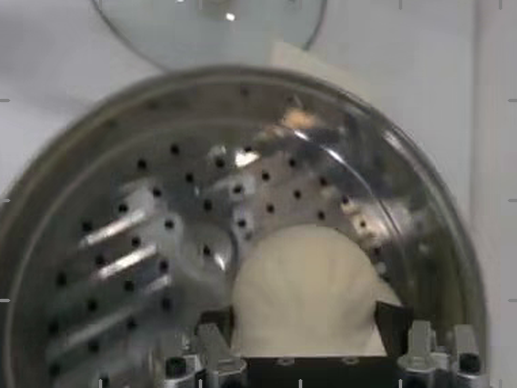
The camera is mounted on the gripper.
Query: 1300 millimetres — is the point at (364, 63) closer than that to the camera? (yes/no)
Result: Yes.
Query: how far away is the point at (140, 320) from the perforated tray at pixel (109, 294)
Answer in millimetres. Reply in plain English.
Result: My estimate is 26 millimetres.
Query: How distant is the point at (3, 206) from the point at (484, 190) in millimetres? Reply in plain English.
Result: About 482 millimetres.
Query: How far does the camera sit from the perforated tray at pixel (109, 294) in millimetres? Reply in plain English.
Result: Approximately 289 millimetres.
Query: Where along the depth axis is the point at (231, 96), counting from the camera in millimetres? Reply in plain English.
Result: Looks like 300 millimetres.
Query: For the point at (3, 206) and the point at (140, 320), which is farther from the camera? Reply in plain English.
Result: The more distant is the point at (140, 320).
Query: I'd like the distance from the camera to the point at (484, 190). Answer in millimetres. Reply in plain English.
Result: That's 509 millimetres.
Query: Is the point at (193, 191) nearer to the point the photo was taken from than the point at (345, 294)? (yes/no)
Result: No.
